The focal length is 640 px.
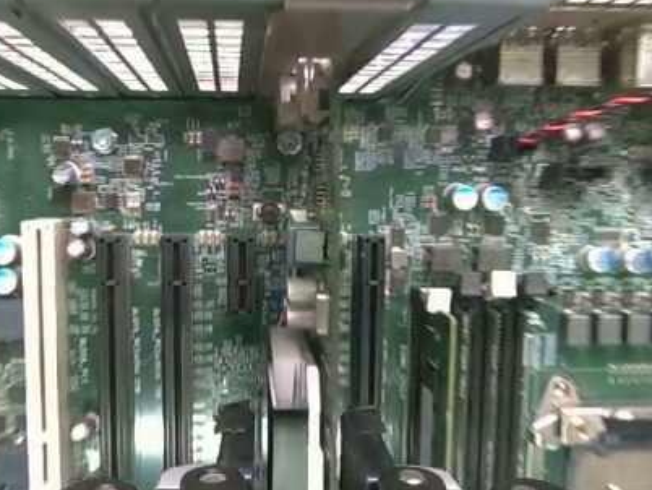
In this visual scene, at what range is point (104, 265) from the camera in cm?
19.5

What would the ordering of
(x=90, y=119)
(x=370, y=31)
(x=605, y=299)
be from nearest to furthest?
(x=370, y=31)
(x=90, y=119)
(x=605, y=299)

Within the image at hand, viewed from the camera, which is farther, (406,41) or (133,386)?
(133,386)

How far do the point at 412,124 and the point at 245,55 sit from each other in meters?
0.084

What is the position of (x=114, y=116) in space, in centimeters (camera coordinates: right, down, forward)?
(-6.7, -4.1, 19.5)

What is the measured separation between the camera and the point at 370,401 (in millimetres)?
212

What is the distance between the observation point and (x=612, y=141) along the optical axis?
0.715 feet

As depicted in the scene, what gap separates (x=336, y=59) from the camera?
0.140 metres

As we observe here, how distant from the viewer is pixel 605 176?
207 mm

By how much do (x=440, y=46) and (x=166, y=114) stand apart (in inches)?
3.89

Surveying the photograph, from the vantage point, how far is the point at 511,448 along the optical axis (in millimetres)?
221

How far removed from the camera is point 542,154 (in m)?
0.214

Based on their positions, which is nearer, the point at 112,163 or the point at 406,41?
the point at 406,41

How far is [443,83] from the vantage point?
20.8 centimetres

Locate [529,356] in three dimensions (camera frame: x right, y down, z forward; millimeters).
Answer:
(68, 37, 221)

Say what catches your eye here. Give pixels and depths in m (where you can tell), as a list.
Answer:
- motherboard [200,185]: 0.200 m
- gpu [294,395]

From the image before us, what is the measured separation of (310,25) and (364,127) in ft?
0.320

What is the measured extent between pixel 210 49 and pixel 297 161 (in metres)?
0.077
